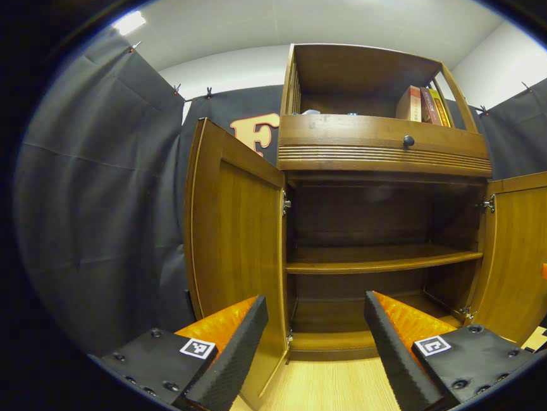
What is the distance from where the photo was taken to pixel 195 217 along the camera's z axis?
167 mm

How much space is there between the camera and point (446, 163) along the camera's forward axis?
13.10 inches

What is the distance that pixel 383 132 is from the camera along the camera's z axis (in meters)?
0.378

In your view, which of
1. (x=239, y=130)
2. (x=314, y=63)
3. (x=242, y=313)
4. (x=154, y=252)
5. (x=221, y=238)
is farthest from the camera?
(x=239, y=130)

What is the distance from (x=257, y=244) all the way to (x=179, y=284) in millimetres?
810

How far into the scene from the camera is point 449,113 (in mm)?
441

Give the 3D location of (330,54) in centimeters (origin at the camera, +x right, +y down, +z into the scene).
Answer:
(17.6, -65.8, 54.4)

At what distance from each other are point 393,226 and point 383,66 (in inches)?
29.51

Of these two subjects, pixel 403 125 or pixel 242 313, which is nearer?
pixel 242 313

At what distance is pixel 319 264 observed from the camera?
0.449 metres

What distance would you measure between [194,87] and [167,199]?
41.37 inches

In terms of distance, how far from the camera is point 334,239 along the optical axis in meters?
0.722

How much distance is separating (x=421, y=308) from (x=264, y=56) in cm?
202.2

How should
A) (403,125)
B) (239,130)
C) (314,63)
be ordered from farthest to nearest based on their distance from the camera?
(239,130)
(314,63)
(403,125)

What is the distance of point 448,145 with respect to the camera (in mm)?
333

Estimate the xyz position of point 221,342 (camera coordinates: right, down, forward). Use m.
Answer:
(-0.032, 0.080, 0.081)

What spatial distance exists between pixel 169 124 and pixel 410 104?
115.2cm

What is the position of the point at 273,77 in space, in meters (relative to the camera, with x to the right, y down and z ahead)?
(-0.049, -0.983, 1.129)

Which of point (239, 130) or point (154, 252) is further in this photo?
point (239, 130)

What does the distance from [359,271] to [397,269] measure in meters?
0.090

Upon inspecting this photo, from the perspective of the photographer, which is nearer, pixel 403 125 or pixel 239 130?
pixel 403 125

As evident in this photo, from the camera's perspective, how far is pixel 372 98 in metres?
0.744

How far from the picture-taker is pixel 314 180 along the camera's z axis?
44.6 centimetres
